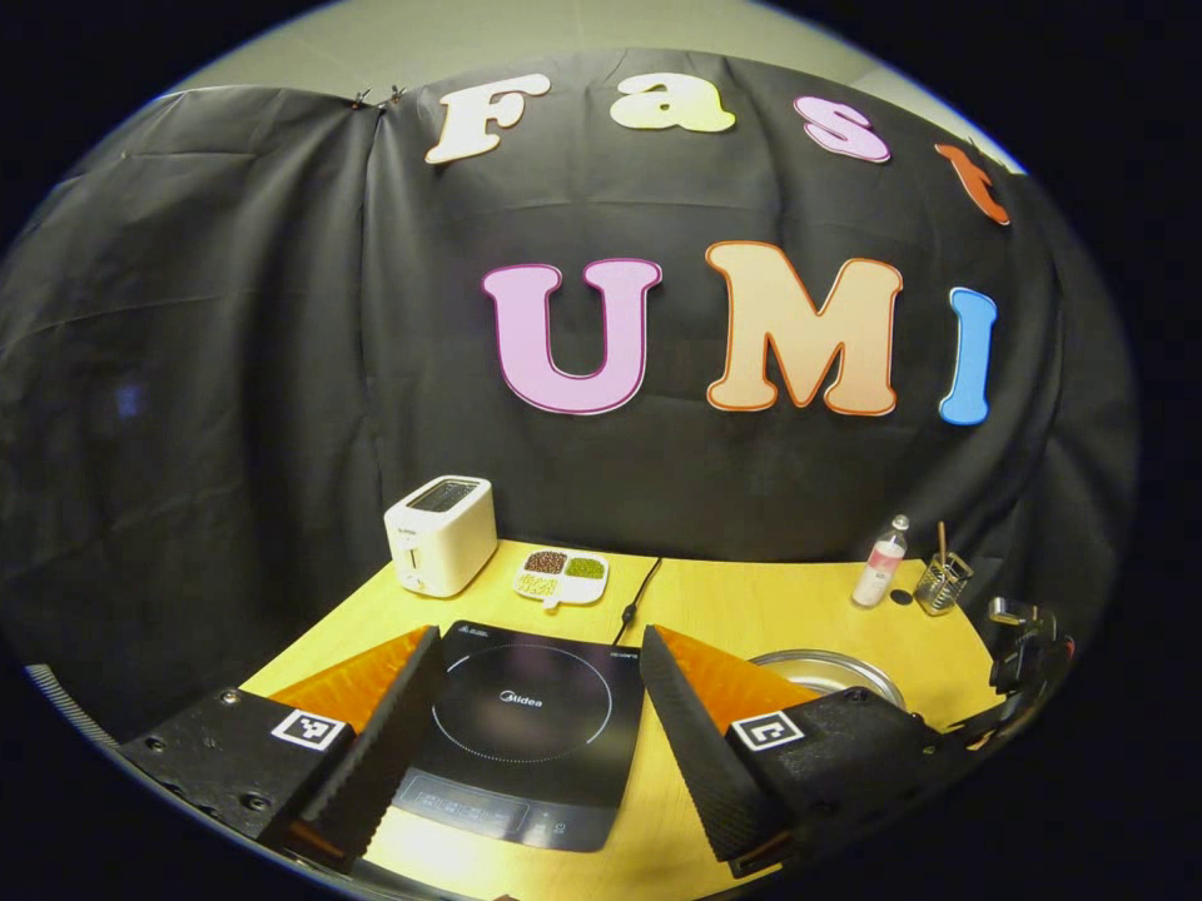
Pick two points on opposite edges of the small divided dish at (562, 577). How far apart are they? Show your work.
Real size ~ 15.0 cm
Edge pixels: (516, 574), (605, 586)
Size in the image = sqrt((605 - 516)**2 + (586 - 574)**2) = 90 px
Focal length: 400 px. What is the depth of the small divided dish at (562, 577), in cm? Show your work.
Distance from the camera = focal length * real size / size in the image = 400 * 15.0 / 90 = 66.7 cm
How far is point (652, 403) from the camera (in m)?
0.600
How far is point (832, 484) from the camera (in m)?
0.564
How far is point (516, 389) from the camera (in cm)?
65.0
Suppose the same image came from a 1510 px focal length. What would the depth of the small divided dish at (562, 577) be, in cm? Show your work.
Distance from the camera = focal length * real size / size in the image = 1510 * 15.0 / 90 = 251.7 cm
